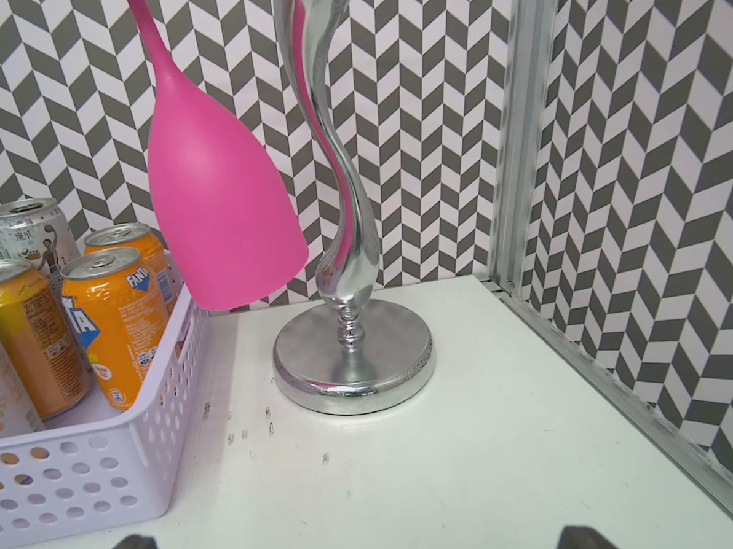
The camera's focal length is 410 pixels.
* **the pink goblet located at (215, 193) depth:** 0.220 m
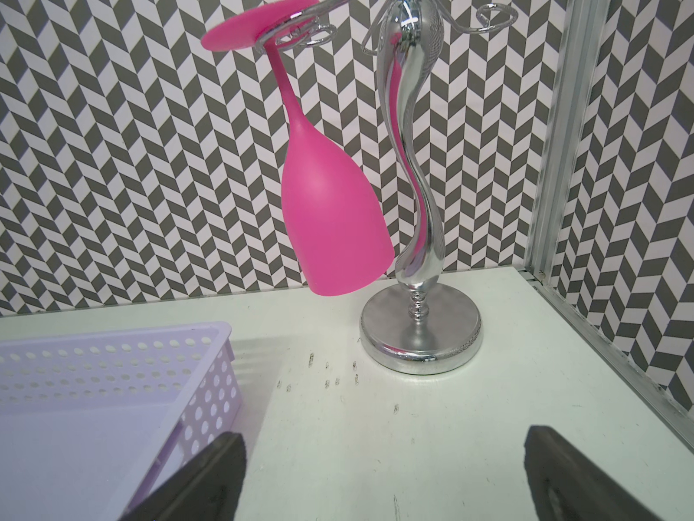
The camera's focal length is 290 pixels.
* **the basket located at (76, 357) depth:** 0.286 m
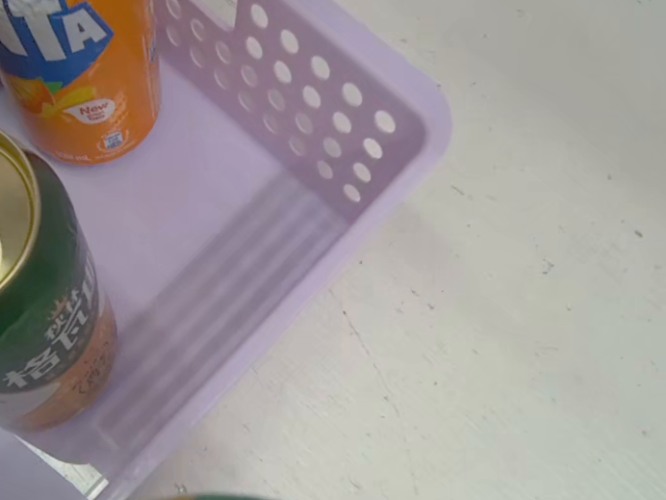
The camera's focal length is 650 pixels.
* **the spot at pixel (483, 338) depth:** 0.295 m
